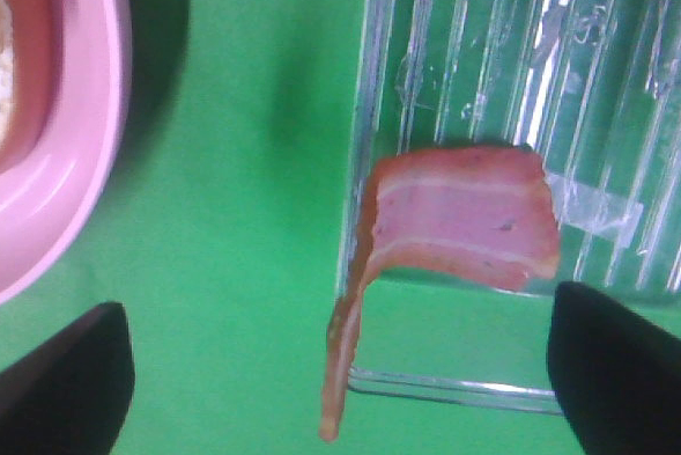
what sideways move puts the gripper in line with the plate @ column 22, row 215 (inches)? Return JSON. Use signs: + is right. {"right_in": -4.0}
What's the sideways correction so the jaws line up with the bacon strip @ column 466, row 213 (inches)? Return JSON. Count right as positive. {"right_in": 1.8}
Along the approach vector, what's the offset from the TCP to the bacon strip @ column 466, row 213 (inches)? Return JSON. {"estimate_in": 2.8}
